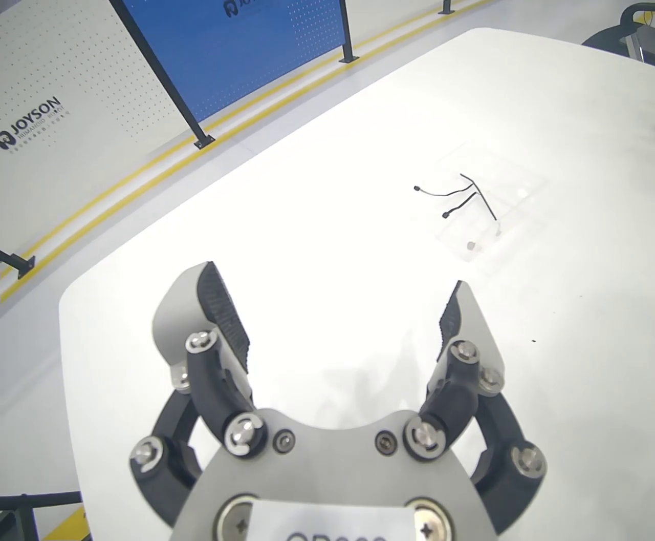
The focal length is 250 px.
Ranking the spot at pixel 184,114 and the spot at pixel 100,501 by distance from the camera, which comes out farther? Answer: the spot at pixel 184,114
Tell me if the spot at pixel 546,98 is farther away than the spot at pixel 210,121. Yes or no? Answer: no
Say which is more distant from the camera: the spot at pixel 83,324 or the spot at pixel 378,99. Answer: the spot at pixel 378,99
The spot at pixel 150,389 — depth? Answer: about 22.2 cm
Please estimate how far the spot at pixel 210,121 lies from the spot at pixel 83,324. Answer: about 199.7 cm
